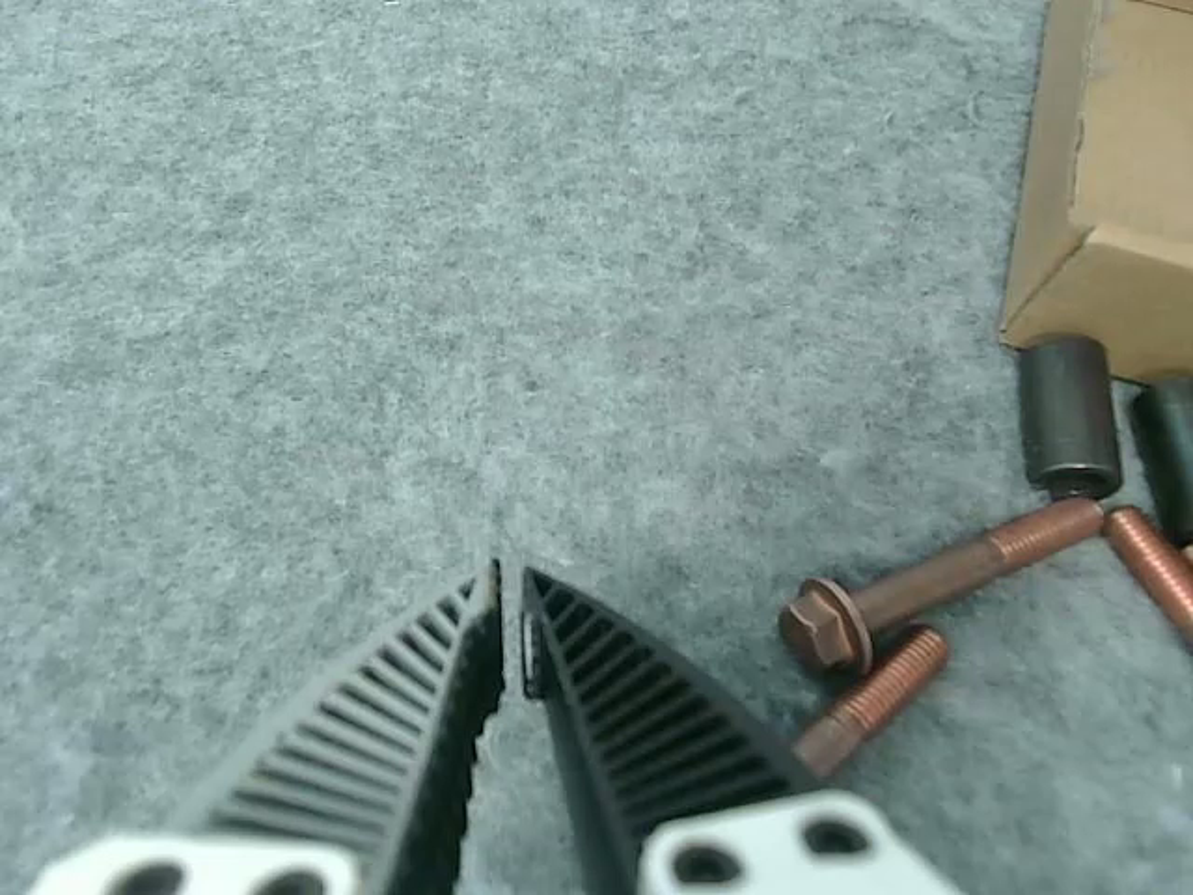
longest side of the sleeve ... 3.4 cm
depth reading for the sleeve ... 16.9 cm
